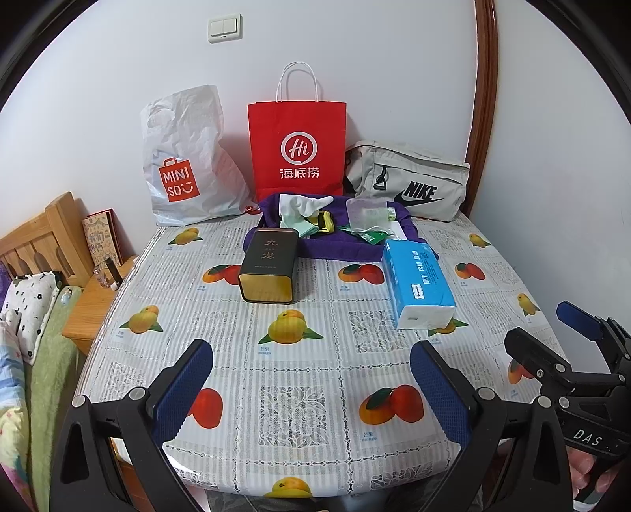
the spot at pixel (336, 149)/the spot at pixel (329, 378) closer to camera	The spot at pixel (329, 378).
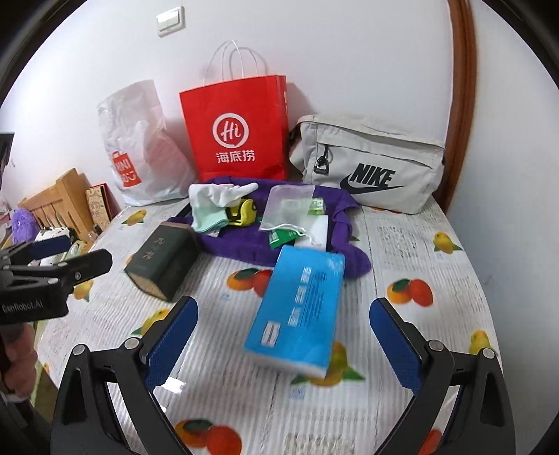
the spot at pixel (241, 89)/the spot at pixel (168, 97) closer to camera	The spot at pixel (241, 89).
